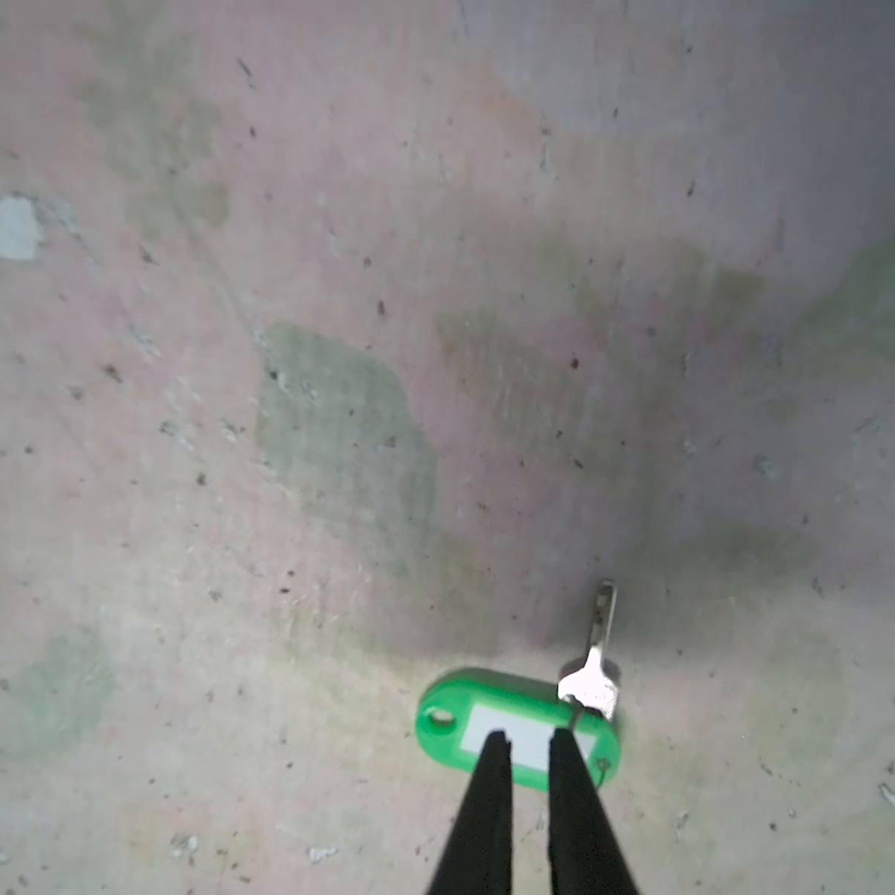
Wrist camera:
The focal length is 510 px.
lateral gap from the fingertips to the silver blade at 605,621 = Right 0.020 m.
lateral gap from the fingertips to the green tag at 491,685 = Left 0.006 m.
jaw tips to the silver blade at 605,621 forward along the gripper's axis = 0.026 m.
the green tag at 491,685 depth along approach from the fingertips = 0.021 m.
